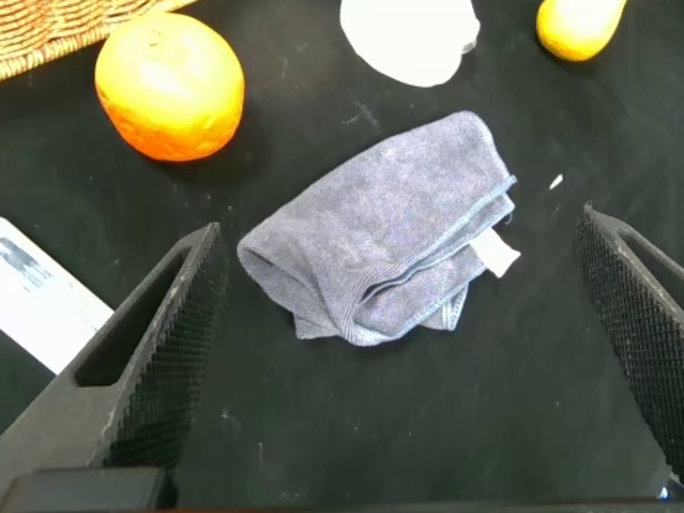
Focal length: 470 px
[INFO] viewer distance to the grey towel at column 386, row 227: 28.3 cm
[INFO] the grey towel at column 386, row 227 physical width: 12.0 cm
